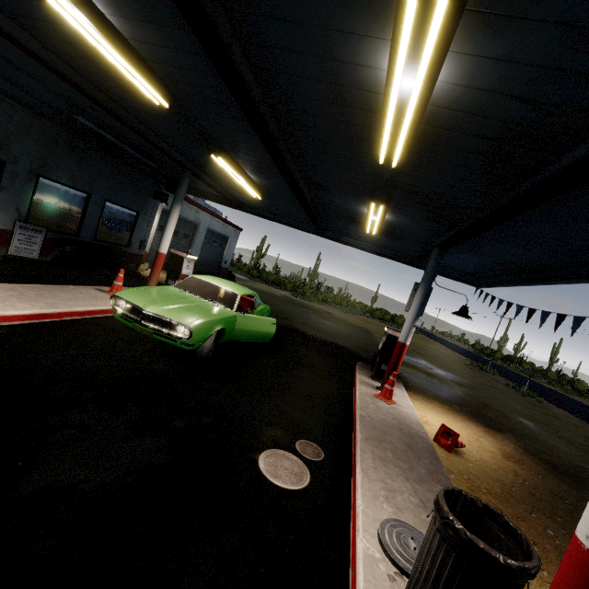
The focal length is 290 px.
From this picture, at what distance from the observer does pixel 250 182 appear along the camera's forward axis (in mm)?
7996

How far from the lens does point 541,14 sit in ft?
5.84

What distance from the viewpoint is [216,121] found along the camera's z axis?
498 centimetres

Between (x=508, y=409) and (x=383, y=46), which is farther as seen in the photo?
(x=508, y=409)

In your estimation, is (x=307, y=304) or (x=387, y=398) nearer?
(x=387, y=398)

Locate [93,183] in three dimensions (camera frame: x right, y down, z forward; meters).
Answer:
(-6.85, -3.78, 10.04)

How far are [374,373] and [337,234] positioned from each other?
5508 mm

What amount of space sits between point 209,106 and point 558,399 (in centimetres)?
2666

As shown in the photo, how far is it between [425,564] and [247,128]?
224 inches

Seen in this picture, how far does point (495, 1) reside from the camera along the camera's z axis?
180 centimetres

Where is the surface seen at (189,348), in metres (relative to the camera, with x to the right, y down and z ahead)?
(-1.94, 0.99, 5.43)

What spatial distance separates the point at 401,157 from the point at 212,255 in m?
19.2

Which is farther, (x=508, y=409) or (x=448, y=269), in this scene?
(x=508, y=409)

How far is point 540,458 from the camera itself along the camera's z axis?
22.9ft

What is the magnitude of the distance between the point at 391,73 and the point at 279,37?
1070mm

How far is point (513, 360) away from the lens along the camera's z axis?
53219 mm

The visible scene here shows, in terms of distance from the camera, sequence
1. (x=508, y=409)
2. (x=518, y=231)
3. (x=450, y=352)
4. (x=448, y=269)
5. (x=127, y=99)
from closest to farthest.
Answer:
1. (x=518, y=231)
2. (x=127, y=99)
3. (x=448, y=269)
4. (x=508, y=409)
5. (x=450, y=352)

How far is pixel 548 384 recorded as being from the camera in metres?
33.5

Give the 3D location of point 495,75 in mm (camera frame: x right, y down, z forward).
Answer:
(1563, -1706, 2289)

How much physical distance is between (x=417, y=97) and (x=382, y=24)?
2.00 feet

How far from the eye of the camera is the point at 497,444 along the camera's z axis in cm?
692

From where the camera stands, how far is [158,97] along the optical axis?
14.4 feet

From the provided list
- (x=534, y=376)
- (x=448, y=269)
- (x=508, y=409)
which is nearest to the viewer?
(x=448, y=269)
